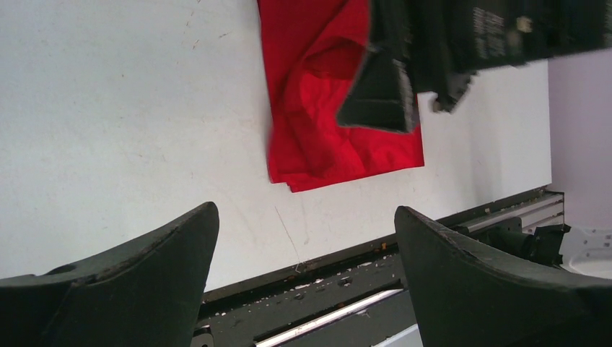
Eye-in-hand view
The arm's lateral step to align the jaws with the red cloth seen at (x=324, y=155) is 2.3 cm to the right.
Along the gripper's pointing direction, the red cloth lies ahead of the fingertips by 18.1 cm.
